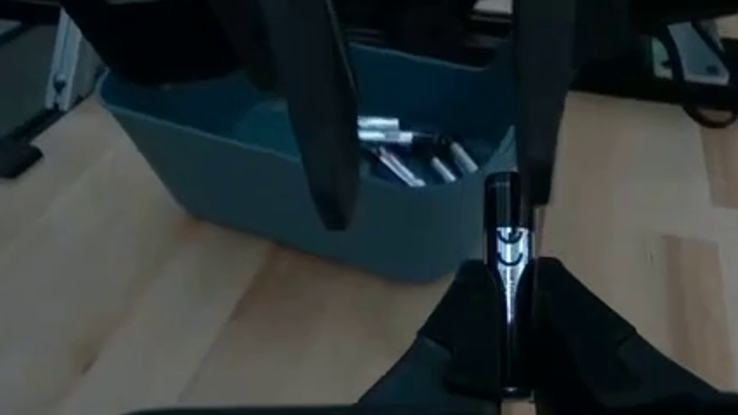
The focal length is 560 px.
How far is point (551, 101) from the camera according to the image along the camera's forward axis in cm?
9.5

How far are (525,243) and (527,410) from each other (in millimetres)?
156

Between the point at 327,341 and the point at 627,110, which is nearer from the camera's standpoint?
the point at 327,341

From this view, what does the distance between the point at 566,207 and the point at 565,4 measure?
225 millimetres

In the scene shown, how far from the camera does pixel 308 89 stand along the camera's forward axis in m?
0.11

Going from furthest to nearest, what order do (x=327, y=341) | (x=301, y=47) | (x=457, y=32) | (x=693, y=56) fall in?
(x=693, y=56)
(x=327, y=341)
(x=457, y=32)
(x=301, y=47)

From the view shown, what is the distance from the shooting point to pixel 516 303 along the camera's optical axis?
89mm

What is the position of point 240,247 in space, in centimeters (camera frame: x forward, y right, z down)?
(31.2, -6.6, 2.1)

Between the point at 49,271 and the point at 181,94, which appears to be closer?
the point at 49,271

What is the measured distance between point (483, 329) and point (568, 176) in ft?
0.90

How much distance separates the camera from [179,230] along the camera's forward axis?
0.33 metres

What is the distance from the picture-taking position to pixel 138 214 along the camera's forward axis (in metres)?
0.34

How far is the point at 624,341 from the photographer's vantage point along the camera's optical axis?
0.227 feet

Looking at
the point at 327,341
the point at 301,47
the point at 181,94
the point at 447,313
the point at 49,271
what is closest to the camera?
the point at 447,313

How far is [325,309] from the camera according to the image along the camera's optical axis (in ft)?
0.91

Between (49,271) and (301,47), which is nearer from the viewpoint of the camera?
(301,47)

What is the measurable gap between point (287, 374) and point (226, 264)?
2.95 inches

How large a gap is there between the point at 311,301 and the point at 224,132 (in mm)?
144

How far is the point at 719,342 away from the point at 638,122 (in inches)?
6.72

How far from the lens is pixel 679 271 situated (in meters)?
0.27

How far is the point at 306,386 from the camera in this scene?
0.25 m

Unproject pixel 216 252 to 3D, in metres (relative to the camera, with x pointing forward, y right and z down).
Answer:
(0.311, -0.079, 0.023)

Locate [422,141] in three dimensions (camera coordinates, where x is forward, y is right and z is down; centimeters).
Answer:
(34.8, 3.4, -4.1)
